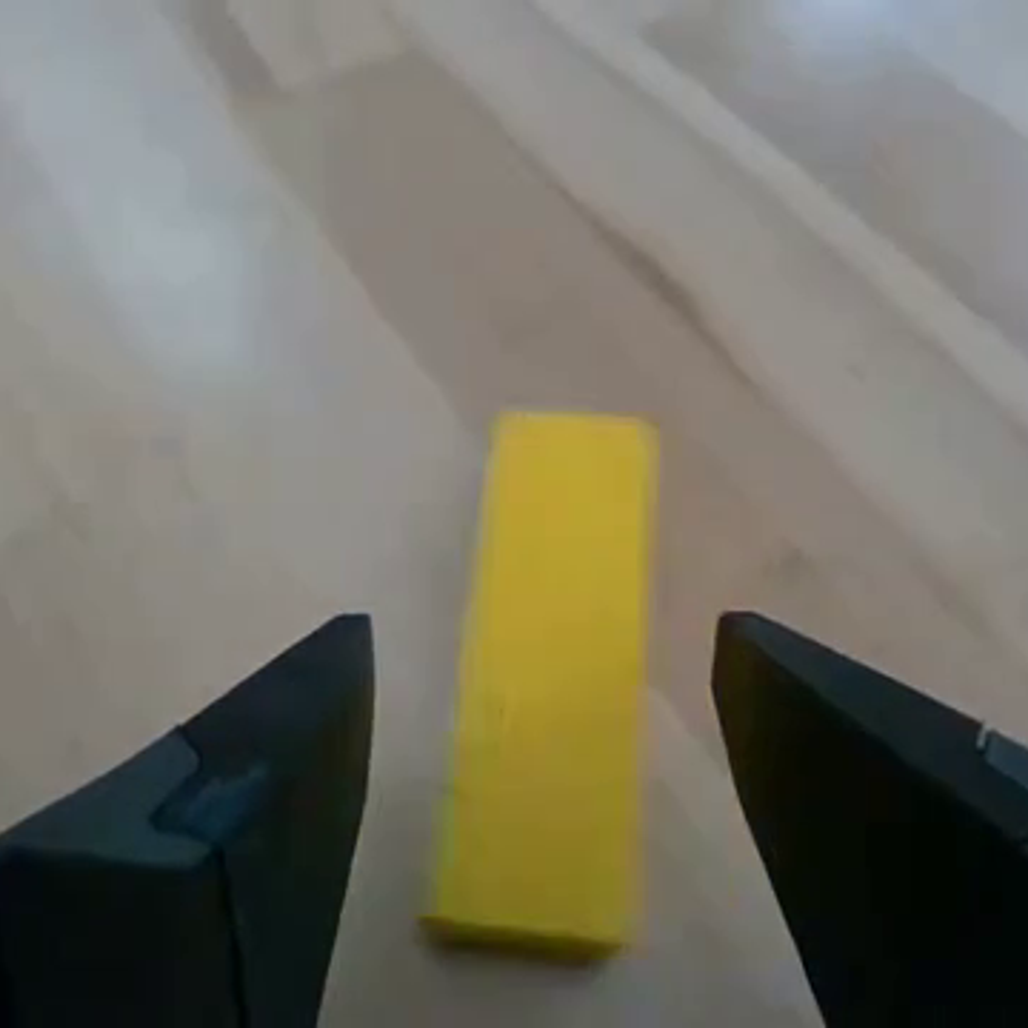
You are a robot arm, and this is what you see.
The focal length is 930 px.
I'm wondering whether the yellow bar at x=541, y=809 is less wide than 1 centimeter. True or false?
false
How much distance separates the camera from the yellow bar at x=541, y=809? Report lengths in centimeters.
Maybe 11.5 centimeters.
